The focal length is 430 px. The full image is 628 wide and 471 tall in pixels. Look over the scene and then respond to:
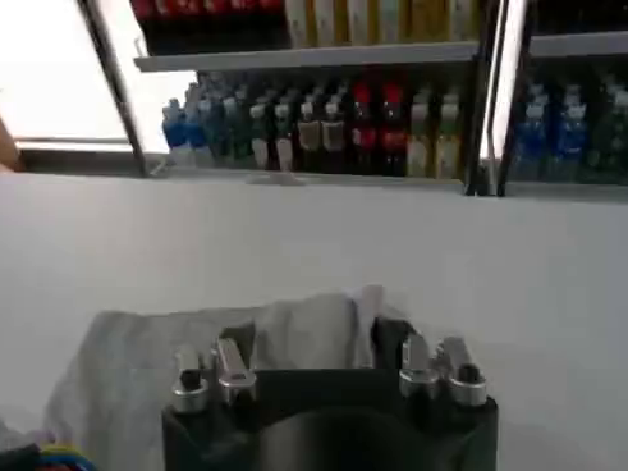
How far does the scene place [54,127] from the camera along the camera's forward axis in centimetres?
232.7

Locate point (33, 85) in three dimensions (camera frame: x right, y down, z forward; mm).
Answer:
(-1471, -787, 2186)

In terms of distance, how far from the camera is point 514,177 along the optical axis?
1.02 m

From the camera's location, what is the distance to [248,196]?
1.151 feet

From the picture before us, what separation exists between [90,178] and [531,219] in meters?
0.39

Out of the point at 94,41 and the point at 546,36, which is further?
the point at 94,41

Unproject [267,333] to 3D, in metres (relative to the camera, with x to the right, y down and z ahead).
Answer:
(-0.025, 0.053, 0.227)

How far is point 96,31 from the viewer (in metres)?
1.07

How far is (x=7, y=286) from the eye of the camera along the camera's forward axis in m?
0.29

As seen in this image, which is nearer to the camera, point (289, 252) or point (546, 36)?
point (289, 252)

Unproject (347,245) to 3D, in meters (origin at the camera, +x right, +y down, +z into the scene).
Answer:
(0.022, 0.007, 0.284)

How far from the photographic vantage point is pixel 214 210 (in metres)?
0.34

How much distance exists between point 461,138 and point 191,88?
85.3 cm

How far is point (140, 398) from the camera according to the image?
20.4 cm

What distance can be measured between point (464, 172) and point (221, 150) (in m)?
0.68

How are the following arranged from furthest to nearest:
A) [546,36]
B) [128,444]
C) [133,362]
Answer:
1. [546,36]
2. [133,362]
3. [128,444]

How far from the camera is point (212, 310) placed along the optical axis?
0.813 ft

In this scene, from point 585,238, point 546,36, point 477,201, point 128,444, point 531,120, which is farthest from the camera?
point 531,120

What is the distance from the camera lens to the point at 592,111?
948 millimetres

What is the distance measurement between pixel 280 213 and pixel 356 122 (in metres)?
0.82

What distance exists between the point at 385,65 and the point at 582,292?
1023mm

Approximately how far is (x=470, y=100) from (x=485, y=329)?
94.4 cm

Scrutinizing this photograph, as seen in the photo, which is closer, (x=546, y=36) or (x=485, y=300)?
(x=485, y=300)
